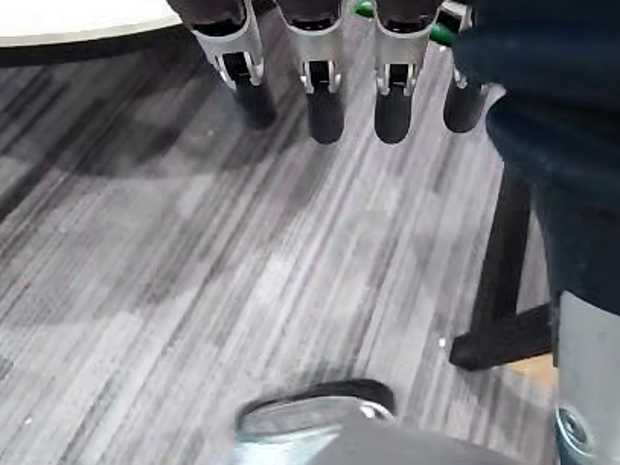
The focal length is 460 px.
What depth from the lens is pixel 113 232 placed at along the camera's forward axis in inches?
24.65

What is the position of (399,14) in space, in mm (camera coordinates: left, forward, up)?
(-26, 132, 62)

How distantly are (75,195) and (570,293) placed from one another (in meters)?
0.666

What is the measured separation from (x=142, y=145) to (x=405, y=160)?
39.6 centimetres

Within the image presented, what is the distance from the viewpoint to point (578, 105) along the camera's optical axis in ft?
0.168

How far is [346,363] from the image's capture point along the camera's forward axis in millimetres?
599

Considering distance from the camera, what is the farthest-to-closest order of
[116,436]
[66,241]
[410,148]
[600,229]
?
[410,148] → [66,241] → [116,436] → [600,229]

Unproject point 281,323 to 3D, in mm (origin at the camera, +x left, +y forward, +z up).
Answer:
(36, 608, -120)

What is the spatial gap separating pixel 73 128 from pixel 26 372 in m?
0.322

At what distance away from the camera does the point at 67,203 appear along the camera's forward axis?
633 mm

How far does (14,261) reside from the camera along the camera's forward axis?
1.948ft

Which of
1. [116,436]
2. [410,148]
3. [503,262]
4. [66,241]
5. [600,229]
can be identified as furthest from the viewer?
[410,148]

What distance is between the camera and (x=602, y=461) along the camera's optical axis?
81 mm

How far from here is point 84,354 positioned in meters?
0.562

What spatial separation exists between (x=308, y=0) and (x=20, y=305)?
57.3 centimetres

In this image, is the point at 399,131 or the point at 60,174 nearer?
the point at 399,131

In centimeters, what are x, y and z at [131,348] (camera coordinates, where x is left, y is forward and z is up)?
(20.7, 57.1, -13.7)

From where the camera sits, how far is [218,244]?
64.1cm

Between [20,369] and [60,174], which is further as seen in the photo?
[60,174]

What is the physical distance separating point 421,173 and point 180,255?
394 millimetres

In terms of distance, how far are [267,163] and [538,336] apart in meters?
0.445

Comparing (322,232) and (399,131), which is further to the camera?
(322,232)

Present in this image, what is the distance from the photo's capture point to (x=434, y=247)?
2.275 feet
